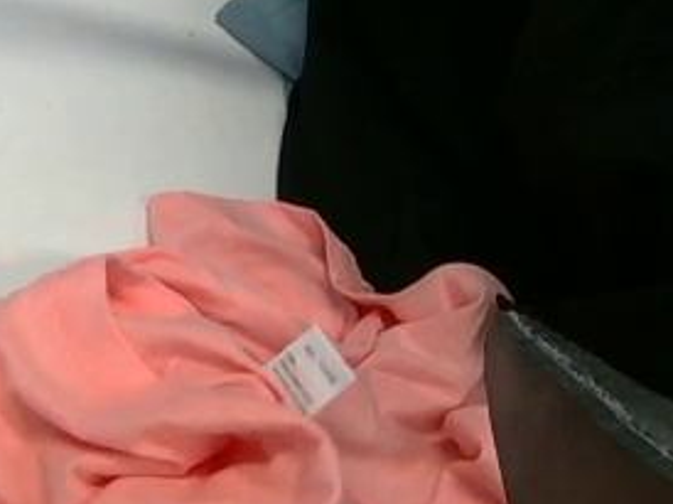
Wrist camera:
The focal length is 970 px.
- Is point column 214, row 165 out past 36 cm from the camera? Return a boolean.
- True
- Is point column 15, row 495 out past 10 cm from the camera? Return a boolean.
- True
- Is point column 205, row 50 out past 100 cm from the camera? Return a boolean.
- False
